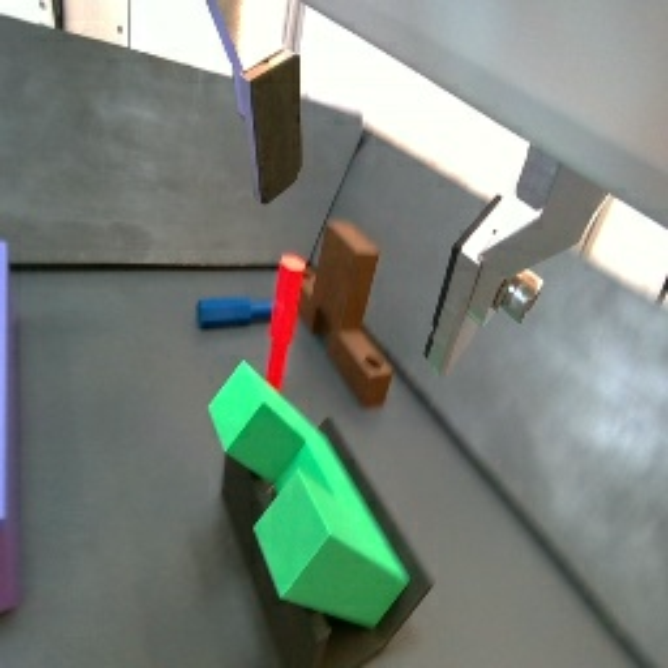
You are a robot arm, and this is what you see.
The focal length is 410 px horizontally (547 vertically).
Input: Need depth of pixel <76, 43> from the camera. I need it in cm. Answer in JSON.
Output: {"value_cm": 45.7}
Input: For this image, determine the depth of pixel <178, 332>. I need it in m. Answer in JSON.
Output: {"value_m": 0.412}
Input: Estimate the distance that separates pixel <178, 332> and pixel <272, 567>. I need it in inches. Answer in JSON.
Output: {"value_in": 10.9}
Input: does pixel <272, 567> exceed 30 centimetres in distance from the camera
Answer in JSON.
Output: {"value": false}
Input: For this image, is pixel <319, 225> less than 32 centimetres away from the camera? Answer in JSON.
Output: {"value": false}
